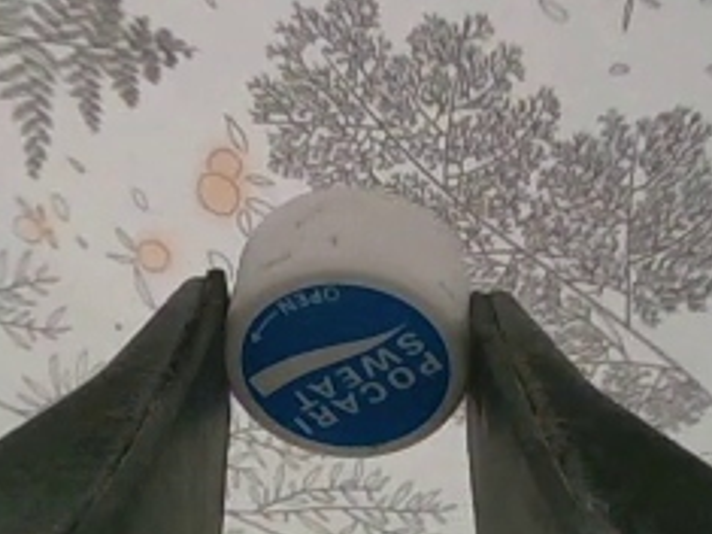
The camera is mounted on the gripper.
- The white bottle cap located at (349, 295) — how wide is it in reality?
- 27 millimetres.
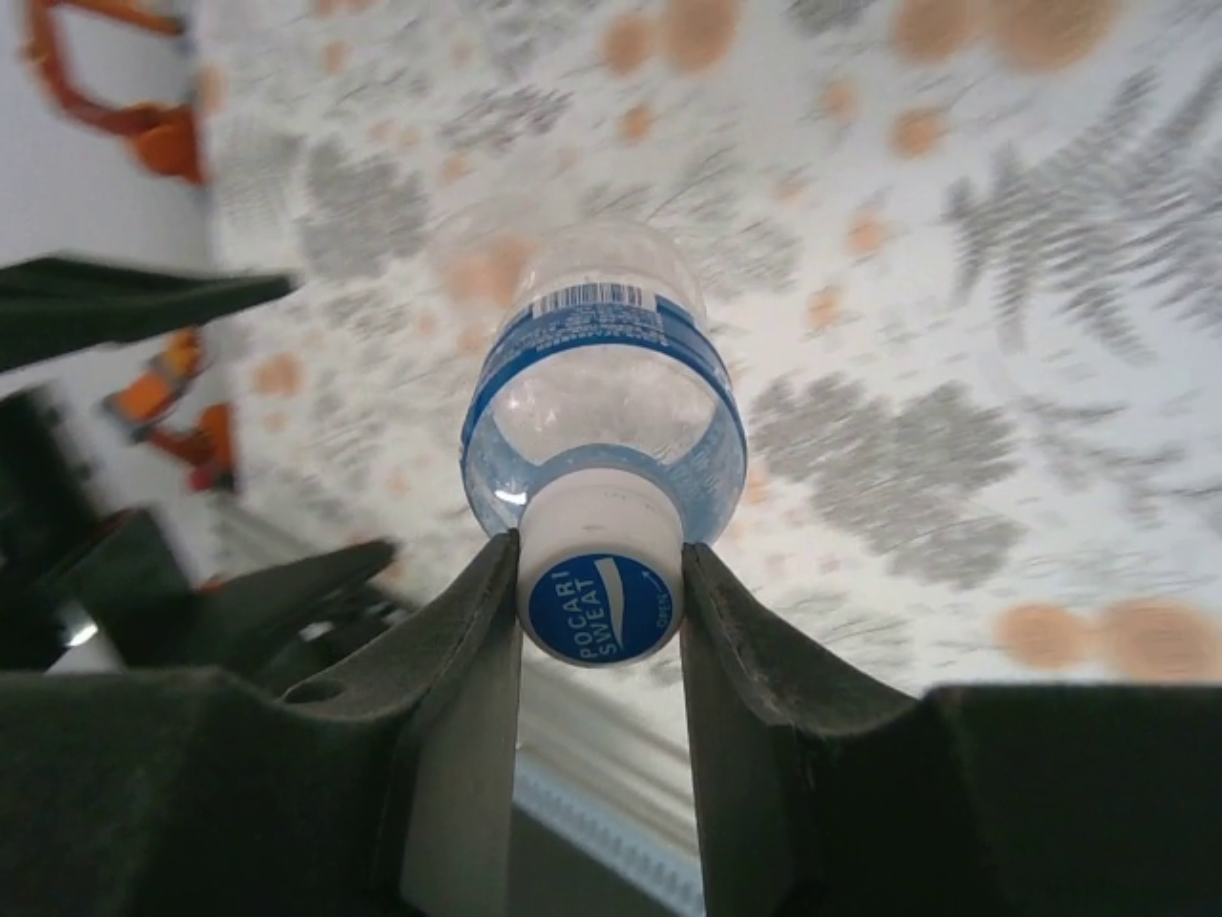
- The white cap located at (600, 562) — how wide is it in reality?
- 27 millimetres.
